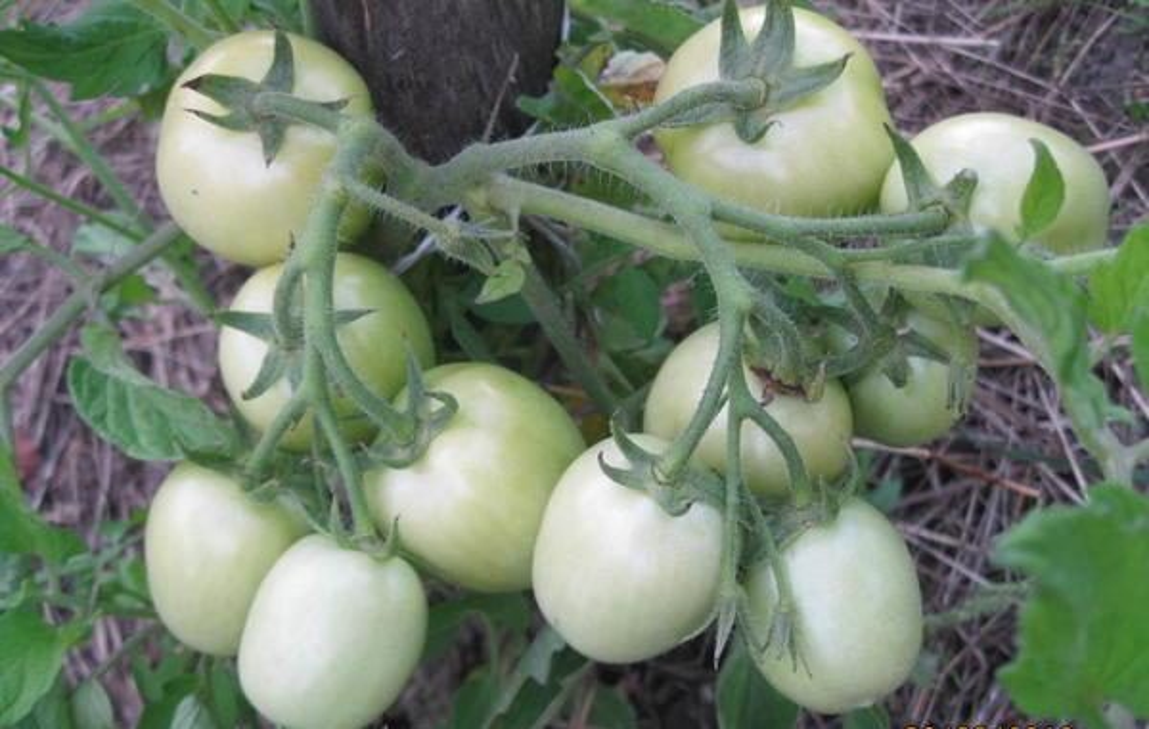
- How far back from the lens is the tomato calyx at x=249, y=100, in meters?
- 0.48 meters.
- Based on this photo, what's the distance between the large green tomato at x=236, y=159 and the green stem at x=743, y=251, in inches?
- 5 inches.
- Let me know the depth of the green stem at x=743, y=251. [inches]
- 18 inches.
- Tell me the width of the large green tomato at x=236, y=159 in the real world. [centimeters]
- 6 centimeters.
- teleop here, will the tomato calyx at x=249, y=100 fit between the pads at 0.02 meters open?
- Nope.
